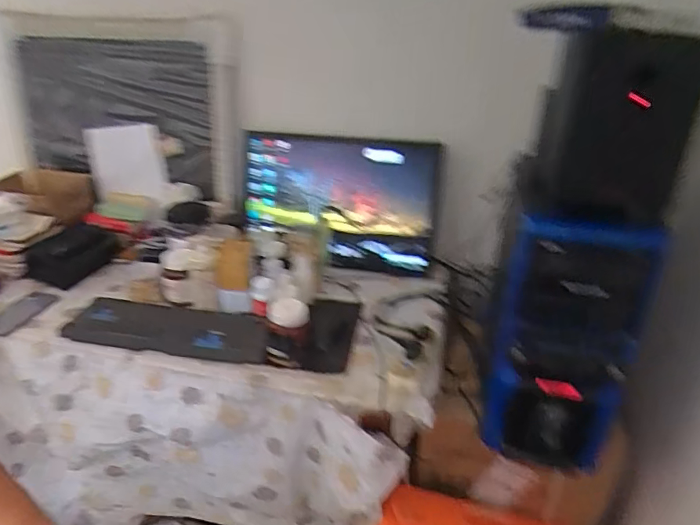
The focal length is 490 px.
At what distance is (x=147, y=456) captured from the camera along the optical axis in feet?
3.190

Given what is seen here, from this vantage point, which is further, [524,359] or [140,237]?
[140,237]

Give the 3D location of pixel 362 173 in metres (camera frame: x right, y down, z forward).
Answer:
(0.030, -0.226, 1.254)

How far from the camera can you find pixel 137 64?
126.2 cm

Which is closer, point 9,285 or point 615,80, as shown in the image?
point 615,80

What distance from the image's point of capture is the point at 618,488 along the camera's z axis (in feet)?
3.111

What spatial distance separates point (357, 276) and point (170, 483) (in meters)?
0.654

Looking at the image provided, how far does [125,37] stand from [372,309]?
98.0 cm

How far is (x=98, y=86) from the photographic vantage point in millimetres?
1301

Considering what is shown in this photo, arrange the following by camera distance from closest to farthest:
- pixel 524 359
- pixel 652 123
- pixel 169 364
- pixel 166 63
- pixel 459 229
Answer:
pixel 652 123 → pixel 524 359 → pixel 169 364 → pixel 459 229 → pixel 166 63

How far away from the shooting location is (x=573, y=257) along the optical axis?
2.299 feet

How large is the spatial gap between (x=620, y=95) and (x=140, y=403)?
911 mm

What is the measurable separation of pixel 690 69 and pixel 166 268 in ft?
3.174

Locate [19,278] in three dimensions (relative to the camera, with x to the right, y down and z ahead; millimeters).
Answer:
(-809, 39, 1166)

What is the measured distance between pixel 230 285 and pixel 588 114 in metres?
0.721

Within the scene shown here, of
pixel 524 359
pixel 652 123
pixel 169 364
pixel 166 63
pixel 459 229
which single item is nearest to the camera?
pixel 652 123

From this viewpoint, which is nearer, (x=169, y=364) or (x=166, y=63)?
(x=169, y=364)

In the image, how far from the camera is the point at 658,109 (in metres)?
0.595

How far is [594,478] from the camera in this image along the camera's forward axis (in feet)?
3.163

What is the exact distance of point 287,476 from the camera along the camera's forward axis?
95.5 centimetres

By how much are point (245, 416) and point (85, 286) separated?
1.833 feet

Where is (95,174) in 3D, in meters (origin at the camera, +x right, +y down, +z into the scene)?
(-0.729, -0.252, 1.371)

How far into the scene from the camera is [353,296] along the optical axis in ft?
3.736
